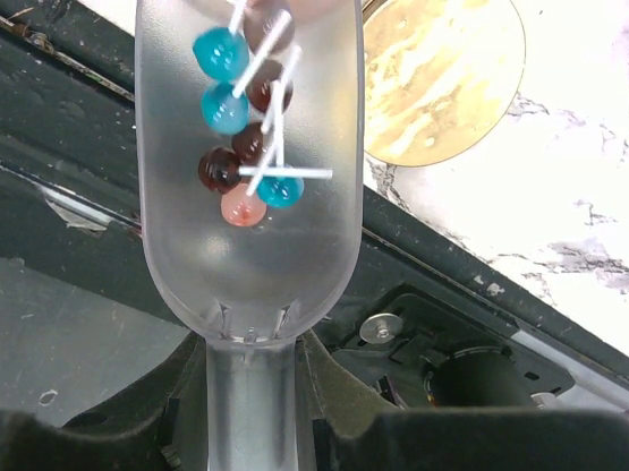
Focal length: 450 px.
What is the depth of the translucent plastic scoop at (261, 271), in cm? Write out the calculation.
Actual size ≈ 5.7 cm
Endpoints: (151, 271), (351, 271)
Apparent size = 351 - 151 = 200 px
Depth = focal length × actual size / apparent size = 450 × 5.7 / 200 = 12.8 cm
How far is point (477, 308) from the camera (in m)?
0.315
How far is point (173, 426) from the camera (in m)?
0.075
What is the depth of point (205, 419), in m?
0.108
